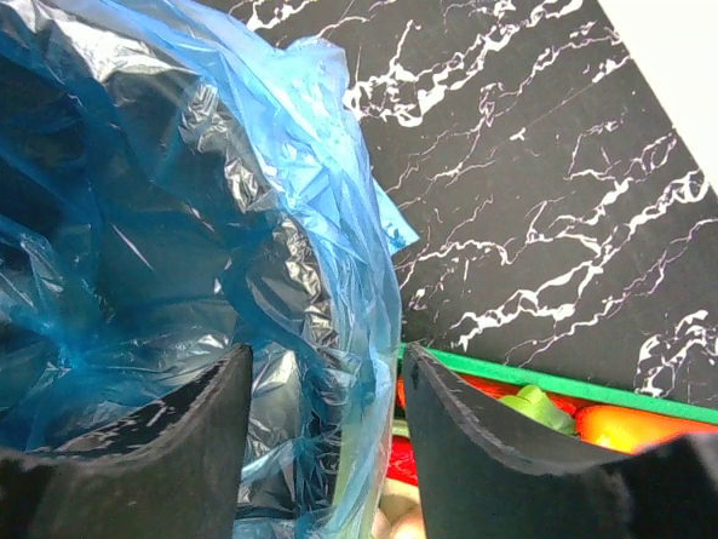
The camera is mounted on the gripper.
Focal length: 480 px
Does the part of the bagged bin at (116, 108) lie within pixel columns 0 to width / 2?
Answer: yes
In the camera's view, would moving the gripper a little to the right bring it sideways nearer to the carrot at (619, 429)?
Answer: yes
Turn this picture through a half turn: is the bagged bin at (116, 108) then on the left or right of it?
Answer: right
